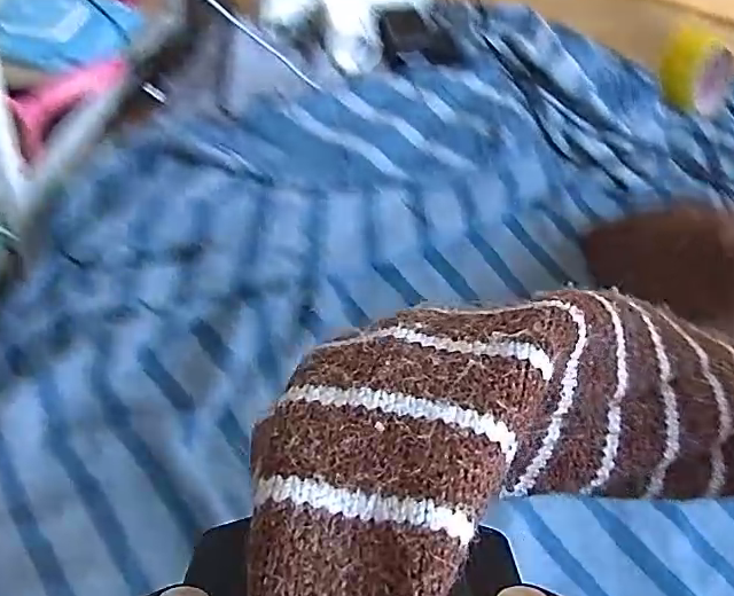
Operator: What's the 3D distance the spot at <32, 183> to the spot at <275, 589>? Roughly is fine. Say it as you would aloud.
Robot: Sixty centimetres
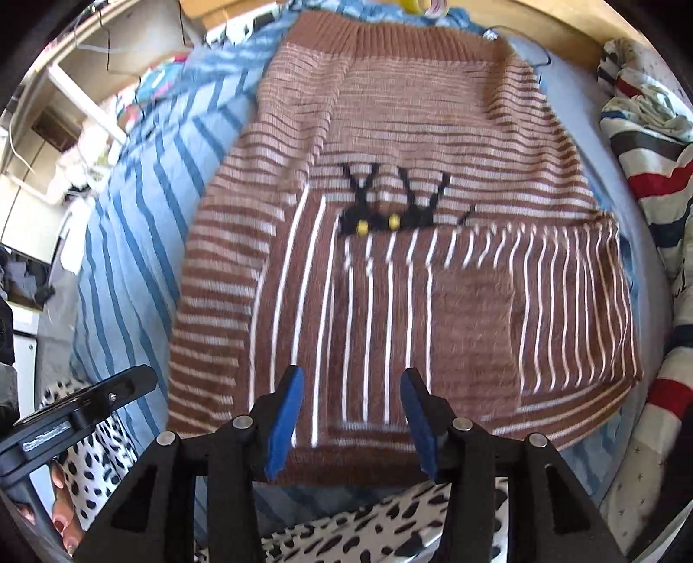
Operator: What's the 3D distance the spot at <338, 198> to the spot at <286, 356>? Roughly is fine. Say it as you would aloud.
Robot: Twelve centimetres
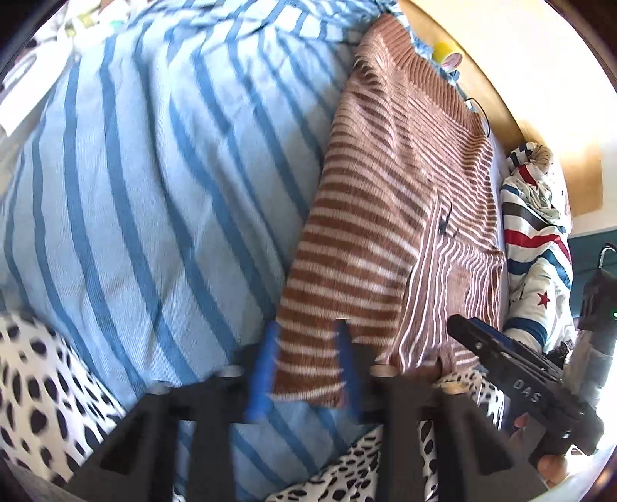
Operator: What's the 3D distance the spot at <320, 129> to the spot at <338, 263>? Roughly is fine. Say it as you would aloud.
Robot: Fourteen centimetres
